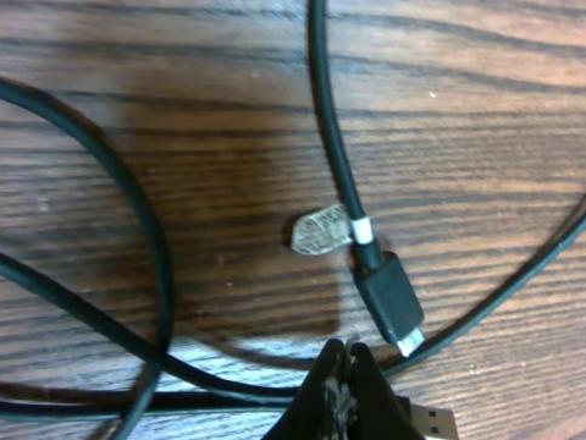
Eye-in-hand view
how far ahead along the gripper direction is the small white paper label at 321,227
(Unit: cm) About 1.1 cm
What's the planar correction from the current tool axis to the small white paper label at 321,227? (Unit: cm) Left: 0.6 cm, then up: 3.1 cm
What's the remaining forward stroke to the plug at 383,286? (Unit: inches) About 0.4 in
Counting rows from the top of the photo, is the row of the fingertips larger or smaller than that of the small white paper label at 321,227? Larger
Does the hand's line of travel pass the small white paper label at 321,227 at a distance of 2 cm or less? Nope
